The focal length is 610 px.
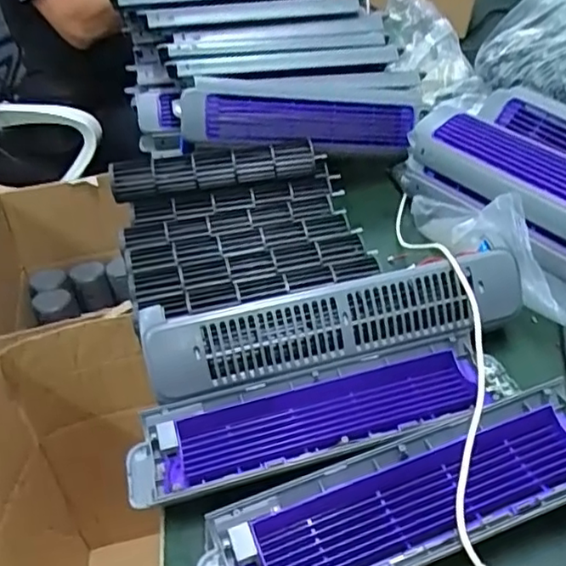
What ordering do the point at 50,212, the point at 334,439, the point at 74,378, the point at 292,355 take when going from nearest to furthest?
the point at 334,439, the point at 292,355, the point at 74,378, the point at 50,212

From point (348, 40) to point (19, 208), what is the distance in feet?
2.365

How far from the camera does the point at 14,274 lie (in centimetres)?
114.0

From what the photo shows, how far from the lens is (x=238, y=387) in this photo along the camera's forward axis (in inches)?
18.04

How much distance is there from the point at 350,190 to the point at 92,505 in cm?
71.8

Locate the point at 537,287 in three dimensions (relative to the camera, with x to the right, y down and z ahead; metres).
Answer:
(0.212, 0.004, 0.498)

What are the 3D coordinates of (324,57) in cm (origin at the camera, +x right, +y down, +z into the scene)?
(4.8, -25.8, 71.3)

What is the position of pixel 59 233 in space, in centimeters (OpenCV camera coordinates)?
(-42.7, -9.4, 119.4)

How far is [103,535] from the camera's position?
1089mm

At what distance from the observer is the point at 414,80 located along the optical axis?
2.437 ft

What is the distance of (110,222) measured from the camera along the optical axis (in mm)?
1185

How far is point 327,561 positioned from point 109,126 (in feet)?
3.106

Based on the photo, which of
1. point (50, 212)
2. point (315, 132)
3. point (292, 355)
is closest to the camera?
point (292, 355)

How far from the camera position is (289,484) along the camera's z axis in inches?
15.28

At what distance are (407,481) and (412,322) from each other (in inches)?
5.37

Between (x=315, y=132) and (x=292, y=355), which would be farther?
(x=315, y=132)

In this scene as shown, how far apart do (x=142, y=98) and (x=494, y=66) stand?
44.6cm

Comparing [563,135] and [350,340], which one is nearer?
[350,340]

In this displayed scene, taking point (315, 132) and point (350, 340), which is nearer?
point (350, 340)

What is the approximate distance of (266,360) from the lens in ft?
1.531

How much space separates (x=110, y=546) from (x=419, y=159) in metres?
0.863

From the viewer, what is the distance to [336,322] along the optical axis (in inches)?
18.51

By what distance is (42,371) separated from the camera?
2.860ft
